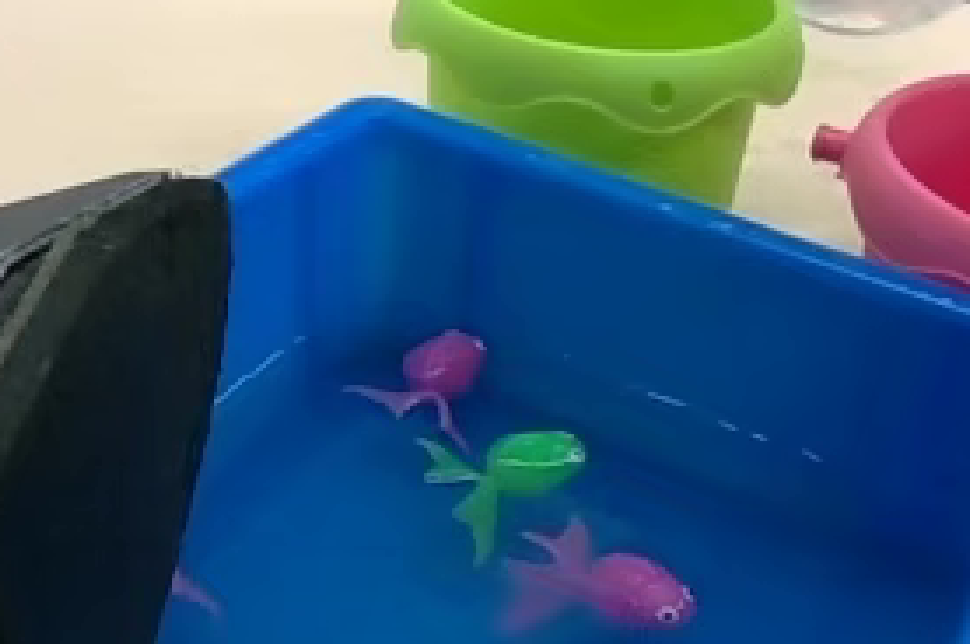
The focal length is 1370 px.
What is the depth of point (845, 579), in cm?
30.2
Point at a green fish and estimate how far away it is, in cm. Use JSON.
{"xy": [530, 467], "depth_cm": 31.6}
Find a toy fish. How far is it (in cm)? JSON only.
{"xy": [435, 365], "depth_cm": 34.0}
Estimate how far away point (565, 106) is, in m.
0.348
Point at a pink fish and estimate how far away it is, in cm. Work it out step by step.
Pixel: (625, 589)
Opposite edges: (508, 576), (669, 572)
Apparent size = √((669 − 508)² + (576 − 572)²) = 161 px
Actual size ≈ 3.5 cm
Depth = focal length × actual size / apparent size = 1370 × 3.5 / 161 = 29.8 cm
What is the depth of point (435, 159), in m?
0.328
